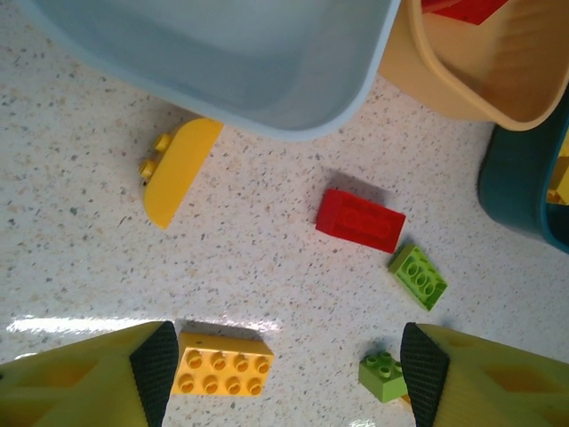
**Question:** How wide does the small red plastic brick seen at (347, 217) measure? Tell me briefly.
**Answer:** For the small red plastic brick seen at (347, 217), the width is 30 millimeters.

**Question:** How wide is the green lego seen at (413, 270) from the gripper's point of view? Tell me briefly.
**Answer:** In reality, the green lego seen at (413, 270) is 32 millimeters wide.

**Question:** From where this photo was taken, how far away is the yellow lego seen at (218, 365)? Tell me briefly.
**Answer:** The z-distance from the camera to the yellow lego seen at (218, 365) is 220 millimeters.

